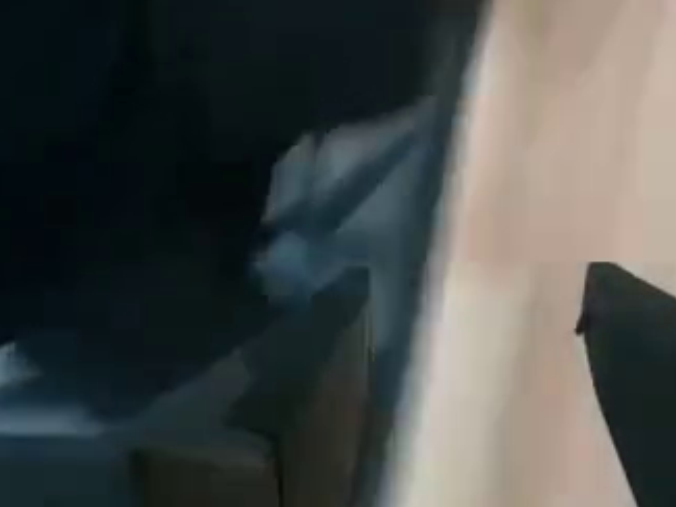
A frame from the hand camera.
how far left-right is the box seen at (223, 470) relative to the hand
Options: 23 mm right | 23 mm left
23 mm left
